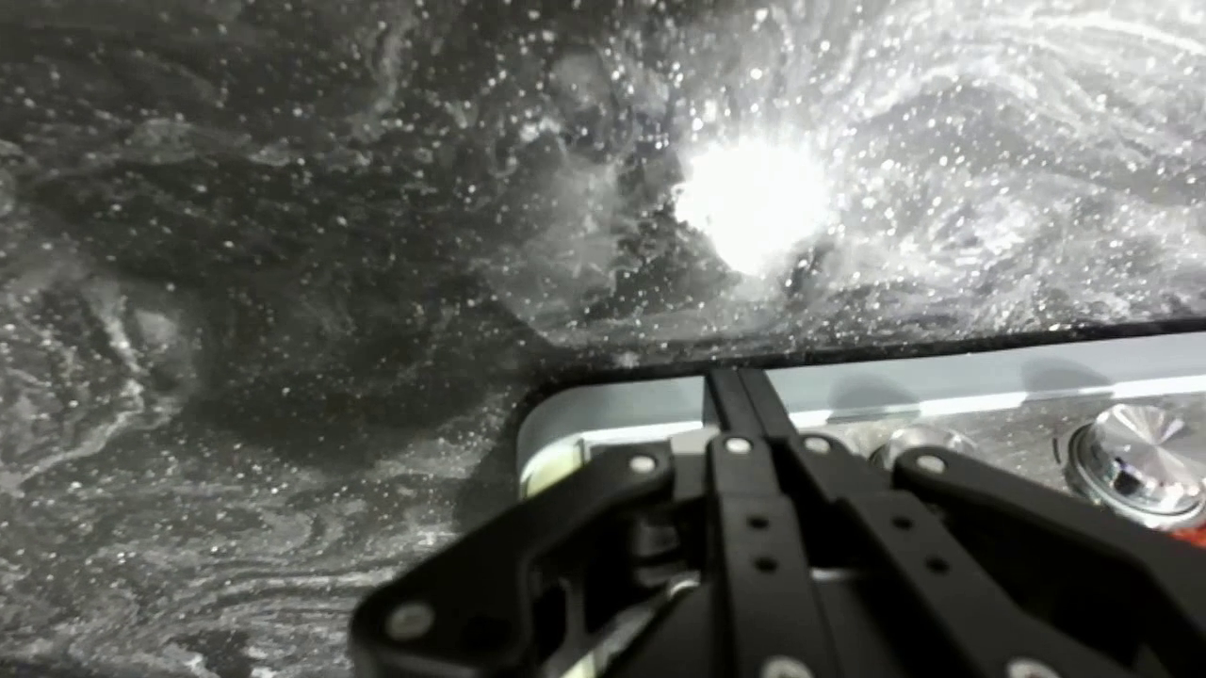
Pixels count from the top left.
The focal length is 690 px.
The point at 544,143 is 0.000 m above the work surface.
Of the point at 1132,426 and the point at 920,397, the point at 1132,426 is higher.
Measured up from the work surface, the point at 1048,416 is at 0.033 m.
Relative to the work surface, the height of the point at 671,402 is 0.017 m.
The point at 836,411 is 0.023 m above the work surface.
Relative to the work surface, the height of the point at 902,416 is 0.027 m.
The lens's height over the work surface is 0.150 m.
